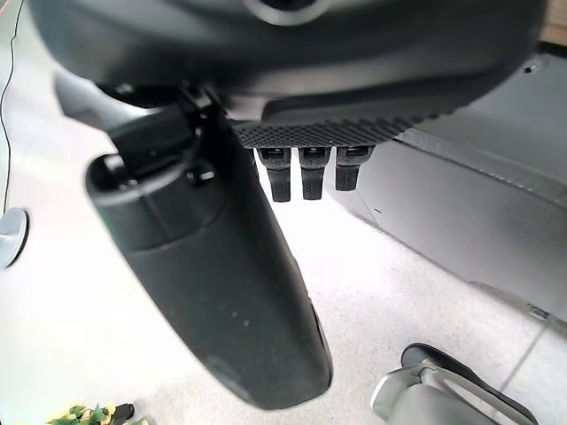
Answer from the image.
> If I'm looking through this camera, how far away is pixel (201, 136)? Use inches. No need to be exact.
Pixel (201, 136) sits about 2 in away.
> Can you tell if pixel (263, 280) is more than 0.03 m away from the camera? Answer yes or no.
Yes.
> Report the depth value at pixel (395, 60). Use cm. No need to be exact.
Roughly 4 cm.
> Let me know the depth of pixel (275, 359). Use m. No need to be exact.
Roughly 0.08 m from the viewpoint.
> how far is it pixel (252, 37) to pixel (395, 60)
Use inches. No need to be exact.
About 1 in.
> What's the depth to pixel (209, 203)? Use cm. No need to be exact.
Estimated at 6 cm.
